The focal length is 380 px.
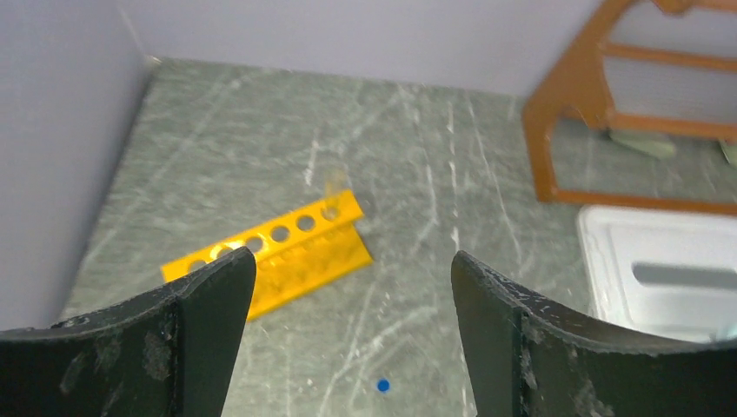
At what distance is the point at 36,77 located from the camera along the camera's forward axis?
427 millimetres

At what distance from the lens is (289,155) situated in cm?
58.2

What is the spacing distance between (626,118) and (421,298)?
344 mm

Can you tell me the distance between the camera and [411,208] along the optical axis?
1.848 ft

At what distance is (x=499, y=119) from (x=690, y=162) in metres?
0.346

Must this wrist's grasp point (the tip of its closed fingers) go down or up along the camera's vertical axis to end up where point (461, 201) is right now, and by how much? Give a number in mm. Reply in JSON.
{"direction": "up", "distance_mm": 32}

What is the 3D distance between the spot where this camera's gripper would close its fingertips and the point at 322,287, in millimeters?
367

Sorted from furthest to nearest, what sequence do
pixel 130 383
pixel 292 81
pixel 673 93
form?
pixel 292 81
pixel 673 93
pixel 130 383

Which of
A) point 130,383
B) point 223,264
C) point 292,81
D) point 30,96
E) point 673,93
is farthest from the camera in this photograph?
point 292,81

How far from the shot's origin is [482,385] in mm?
109

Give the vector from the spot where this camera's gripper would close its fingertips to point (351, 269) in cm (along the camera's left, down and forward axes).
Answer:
(1.6, 6.2, 36.0)

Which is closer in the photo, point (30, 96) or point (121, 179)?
point (30, 96)

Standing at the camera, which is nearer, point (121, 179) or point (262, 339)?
point (262, 339)

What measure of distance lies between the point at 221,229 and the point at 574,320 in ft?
1.663

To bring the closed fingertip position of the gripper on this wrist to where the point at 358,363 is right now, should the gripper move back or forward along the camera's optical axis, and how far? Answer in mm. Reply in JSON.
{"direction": "forward", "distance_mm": 318}

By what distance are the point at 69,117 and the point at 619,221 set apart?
788 millimetres

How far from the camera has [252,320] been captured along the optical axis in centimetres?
47.6

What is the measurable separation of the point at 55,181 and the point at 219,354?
496 mm

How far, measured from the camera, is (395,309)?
0.499 m

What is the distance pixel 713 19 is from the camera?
49.8cm

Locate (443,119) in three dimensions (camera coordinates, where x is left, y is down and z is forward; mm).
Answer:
(-130, -156, 639)

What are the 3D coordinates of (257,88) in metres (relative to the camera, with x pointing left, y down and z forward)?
(0.185, -0.207, 0.631)

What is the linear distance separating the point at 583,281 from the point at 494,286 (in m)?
0.526

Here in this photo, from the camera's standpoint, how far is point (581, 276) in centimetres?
54.3

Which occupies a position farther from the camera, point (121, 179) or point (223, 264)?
point (121, 179)

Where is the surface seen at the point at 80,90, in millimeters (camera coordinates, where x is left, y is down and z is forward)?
(384, -161, 496)

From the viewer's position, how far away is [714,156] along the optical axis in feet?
2.170
